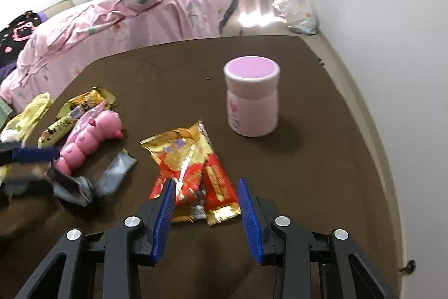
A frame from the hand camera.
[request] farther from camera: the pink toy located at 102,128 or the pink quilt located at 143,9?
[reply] pink quilt
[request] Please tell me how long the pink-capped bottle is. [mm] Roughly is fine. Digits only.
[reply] 79
